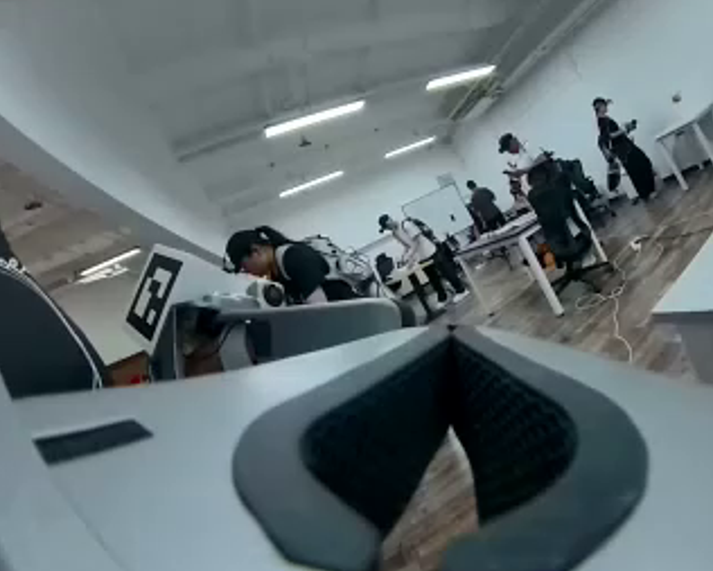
| point <233, 405> distance to camera | 0.09 metres. |
| Euclidean point <233, 405>–point <314, 220> | 7.04 metres. |
| depth difference (point <314, 220> farther than point <161, 129>) | 2.51 metres. |
| point <215, 393> camera distance | 0.09 metres. |
| point <693, 233> depth value | 2.02 metres. |
| dist point <432, 16> to point <215, 393> | 5.32 metres. |
| point <432, 16> camera depth | 3.74 metres. |
| point <551, 274> camera range | 3.18 metres. |
